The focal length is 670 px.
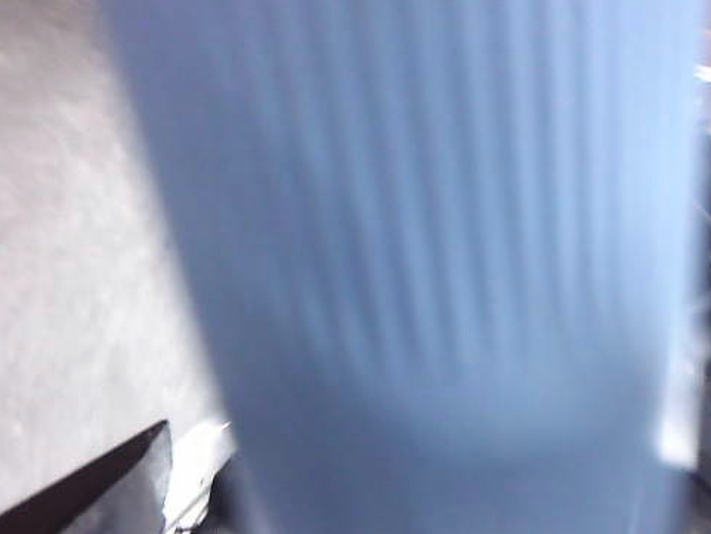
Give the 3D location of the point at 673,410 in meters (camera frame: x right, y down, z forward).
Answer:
(0.040, 0.018, 0.083)

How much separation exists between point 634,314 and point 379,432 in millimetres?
31

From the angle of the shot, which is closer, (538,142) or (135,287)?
(538,142)

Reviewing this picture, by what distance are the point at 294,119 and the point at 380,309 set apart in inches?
0.79

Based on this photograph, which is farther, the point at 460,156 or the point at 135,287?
the point at 135,287

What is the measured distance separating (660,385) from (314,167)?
4.9 centimetres

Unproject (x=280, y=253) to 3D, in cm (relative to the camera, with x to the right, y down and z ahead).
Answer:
(-0.7, -0.1, 6.5)

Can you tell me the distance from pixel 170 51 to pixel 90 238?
0.693ft

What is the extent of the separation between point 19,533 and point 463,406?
59 millimetres

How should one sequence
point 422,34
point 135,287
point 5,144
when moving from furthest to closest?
point 135,287 > point 5,144 > point 422,34

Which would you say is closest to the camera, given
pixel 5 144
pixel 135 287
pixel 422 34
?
pixel 422 34

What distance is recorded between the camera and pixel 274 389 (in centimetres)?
7.3

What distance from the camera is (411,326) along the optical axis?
67 mm

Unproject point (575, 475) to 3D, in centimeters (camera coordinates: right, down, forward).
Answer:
(2.6, 2.5, 7.7)

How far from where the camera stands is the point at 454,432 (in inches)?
2.82

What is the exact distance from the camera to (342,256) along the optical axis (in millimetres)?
64

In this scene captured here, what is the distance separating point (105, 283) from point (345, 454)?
219 mm

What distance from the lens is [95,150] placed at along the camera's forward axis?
0.242m

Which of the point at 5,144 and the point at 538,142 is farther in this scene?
the point at 5,144

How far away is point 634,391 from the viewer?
0.075m

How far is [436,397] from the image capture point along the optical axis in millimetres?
70

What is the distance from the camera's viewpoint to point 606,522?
0.083 meters

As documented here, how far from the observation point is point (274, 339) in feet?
0.230
